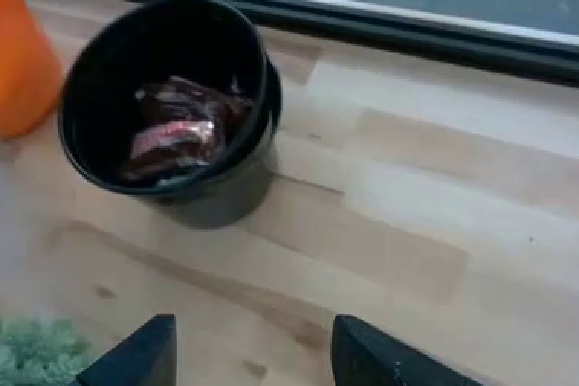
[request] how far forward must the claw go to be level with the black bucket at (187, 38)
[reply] 30.0 cm or so.
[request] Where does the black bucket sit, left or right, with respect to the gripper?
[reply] Left, no doubt.
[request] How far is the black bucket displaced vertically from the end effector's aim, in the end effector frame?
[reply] Go 7.9 cm up.
